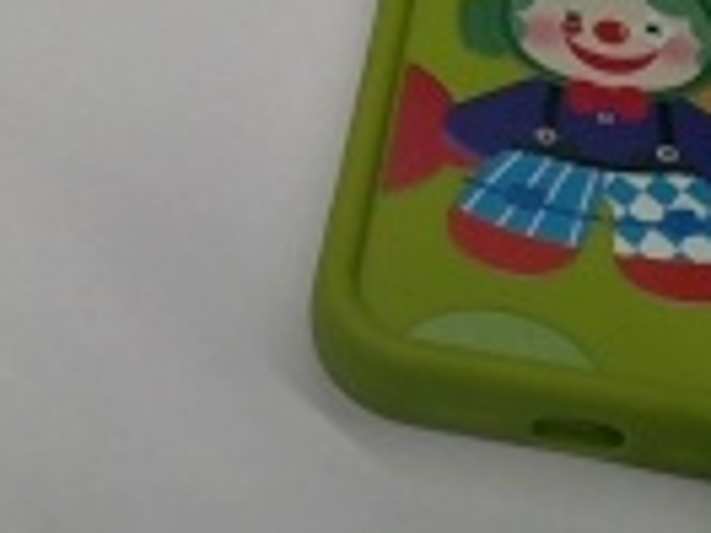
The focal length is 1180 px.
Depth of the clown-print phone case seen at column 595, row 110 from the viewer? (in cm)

18.6cm.

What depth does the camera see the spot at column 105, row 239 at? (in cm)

17.8cm.

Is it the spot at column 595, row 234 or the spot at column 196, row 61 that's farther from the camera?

The spot at column 196, row 61.

